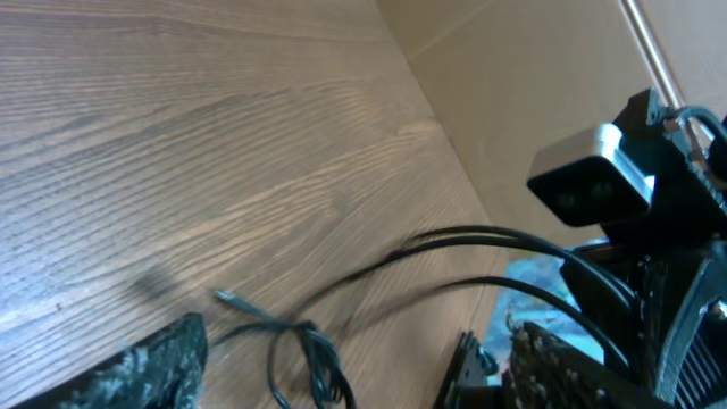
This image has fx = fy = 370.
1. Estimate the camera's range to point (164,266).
approx. 309 millimetres
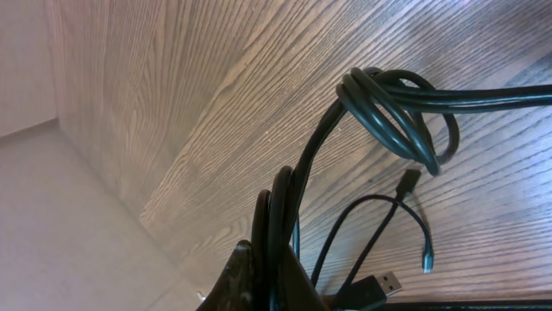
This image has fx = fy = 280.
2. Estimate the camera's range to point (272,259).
approx. 82 millimetres
